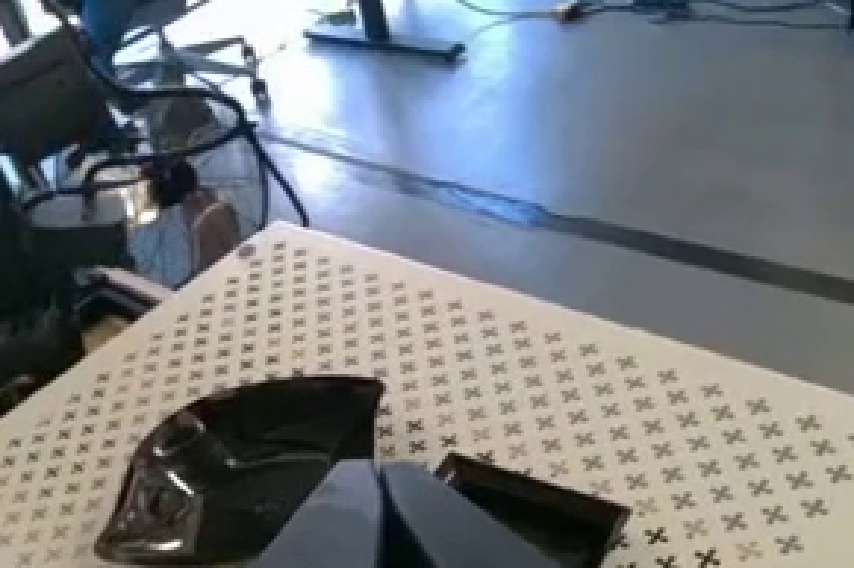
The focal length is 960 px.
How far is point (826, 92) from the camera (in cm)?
240.3
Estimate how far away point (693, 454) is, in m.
0.304
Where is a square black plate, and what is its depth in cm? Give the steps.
Pixel: (569, 522)
Endpoints: (443, 463), (609, 546)
Size in the image = √((609 - 443)² + (546 - 463)²) = 186 px
Actual size ≈ 5.9 cm
Distance = focal length × actual size / size in the image = 960 × 5.9 / 186 = 30.5 cm
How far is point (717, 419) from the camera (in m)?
0.315
